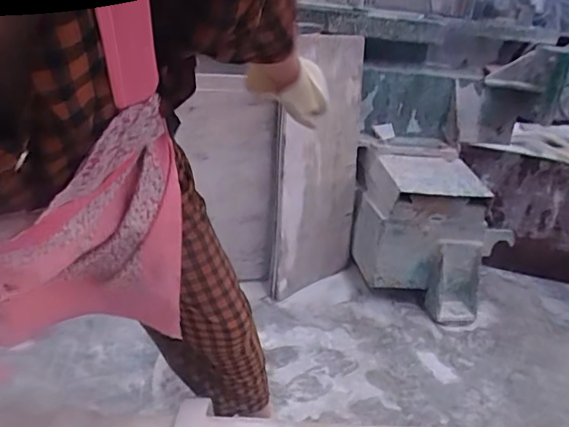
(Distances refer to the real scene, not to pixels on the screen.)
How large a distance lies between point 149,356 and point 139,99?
39.40 inches

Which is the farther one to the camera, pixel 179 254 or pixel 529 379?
pixel 529 379

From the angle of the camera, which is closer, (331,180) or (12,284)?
(12,284)

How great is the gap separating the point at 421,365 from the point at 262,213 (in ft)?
1.839

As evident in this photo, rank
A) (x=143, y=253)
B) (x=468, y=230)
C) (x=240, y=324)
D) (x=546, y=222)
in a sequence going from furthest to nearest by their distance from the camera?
(x=546, y=222) > (x=468, y=230) > (x=240, y=324) > (x=143, y=253)

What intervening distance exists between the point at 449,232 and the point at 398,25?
0.586 m

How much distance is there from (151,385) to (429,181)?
0.842 metres

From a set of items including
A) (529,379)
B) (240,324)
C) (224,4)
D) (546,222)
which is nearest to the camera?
(224,4)

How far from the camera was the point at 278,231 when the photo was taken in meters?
1.398

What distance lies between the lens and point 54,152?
0.269m

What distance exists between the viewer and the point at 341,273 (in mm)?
1608

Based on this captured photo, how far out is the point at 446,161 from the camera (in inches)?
59.47

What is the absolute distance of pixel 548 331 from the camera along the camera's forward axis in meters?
1.487

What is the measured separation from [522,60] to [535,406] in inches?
37.57

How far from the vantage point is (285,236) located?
4.594ft

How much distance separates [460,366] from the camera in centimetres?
128.4

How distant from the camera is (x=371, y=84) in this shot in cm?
152.8

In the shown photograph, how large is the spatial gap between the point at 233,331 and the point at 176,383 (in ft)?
1.630

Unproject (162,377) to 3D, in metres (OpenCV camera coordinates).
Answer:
(-0.263, 0.355, 1.130)

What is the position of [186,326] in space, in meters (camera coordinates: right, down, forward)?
(-0.127, 0.147, 0.682)

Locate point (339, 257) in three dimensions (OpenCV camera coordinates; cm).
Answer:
(16.9, 13.6, 161.5)

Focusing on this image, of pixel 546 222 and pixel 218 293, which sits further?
pixel 546 222

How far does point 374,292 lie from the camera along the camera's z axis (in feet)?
5.060
